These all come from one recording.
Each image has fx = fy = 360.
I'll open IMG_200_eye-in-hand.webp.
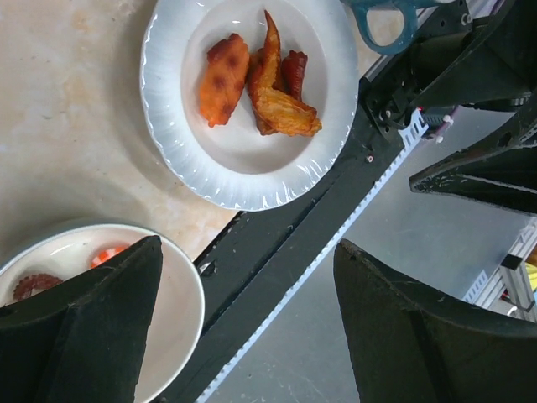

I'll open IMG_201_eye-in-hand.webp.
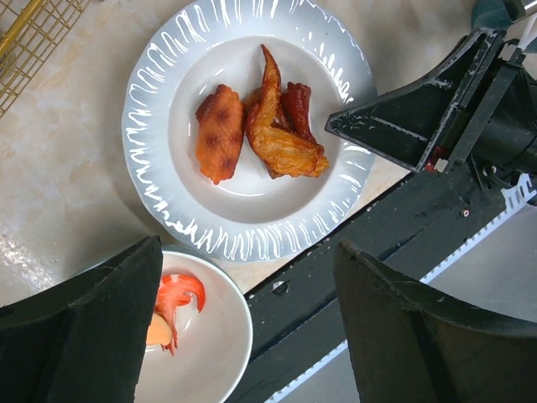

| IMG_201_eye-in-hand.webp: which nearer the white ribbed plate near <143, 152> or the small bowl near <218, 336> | white ribbed plate |
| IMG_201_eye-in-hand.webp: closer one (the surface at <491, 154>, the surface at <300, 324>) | surface at <491, 154> |
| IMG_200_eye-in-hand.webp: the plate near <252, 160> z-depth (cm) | 33.5 |
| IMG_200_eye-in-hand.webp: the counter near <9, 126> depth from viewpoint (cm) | 23.8 |
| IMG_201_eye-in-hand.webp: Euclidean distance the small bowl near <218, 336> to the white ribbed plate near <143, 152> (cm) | 16.5 |
